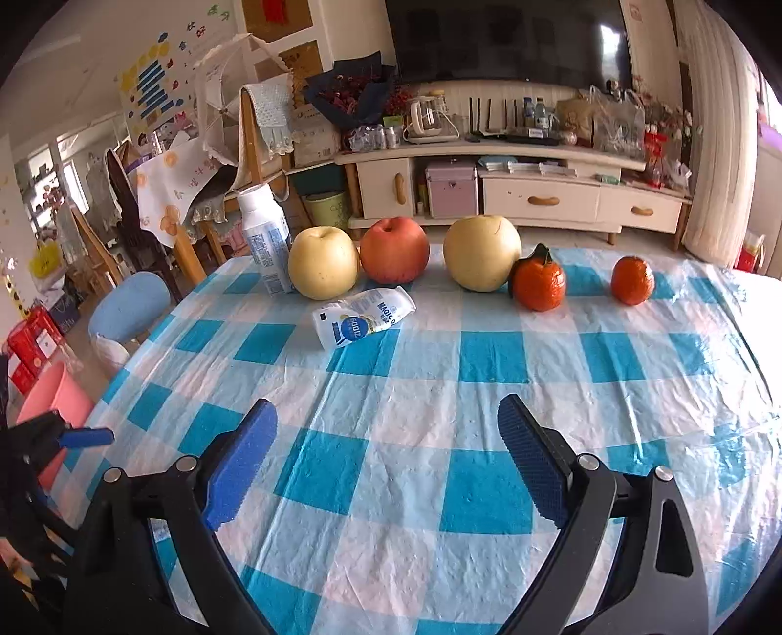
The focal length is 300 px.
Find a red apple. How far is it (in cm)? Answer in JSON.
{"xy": [393, 249], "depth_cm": 29.3}
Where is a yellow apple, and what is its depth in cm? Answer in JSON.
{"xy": [322, 261], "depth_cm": 28.9}
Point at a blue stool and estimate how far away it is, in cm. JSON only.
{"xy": [129, 305], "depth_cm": 52.4}
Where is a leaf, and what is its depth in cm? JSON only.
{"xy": [538, 254], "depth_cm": 24.7}
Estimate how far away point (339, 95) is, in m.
1.045
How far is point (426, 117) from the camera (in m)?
1.067
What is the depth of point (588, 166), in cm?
97.0
